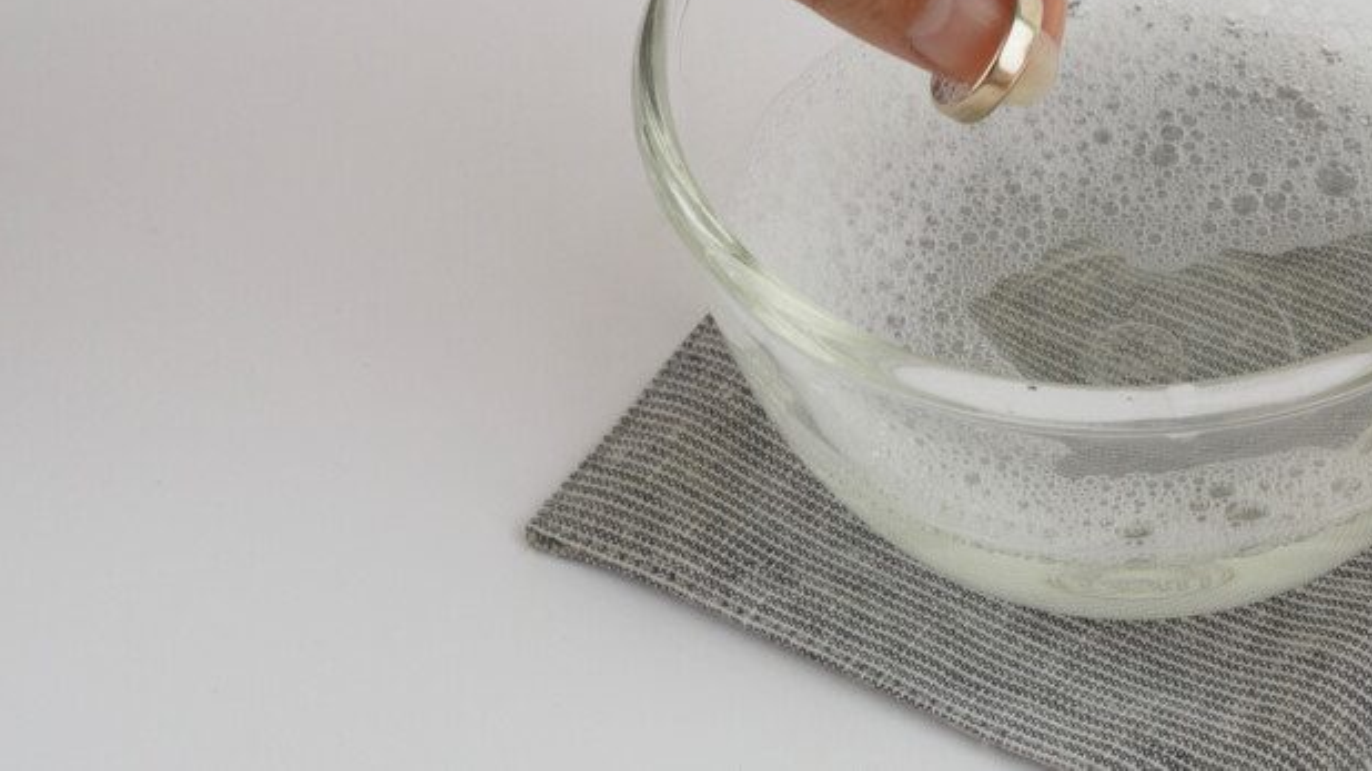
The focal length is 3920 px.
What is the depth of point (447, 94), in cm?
59.6
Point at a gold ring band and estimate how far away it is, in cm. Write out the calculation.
Location: (997, 67)
Edge pixels: (953, 118), (1044, 1)
Apparent size = √((1044 - 953)² + (118 - 1)²) = 148 px
Actual size ≈ 1.8 cm
Depth = focal length × actual size / apparent size = 3920 × 1.8 / 148 = 47.7 cm
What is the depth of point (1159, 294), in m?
0.536
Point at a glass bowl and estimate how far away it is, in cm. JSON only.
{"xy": [1195, 274], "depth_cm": 53.9}
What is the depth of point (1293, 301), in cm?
53.5
